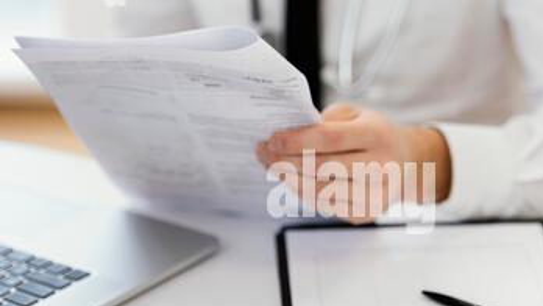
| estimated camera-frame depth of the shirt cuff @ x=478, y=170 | 1306 millimeters |
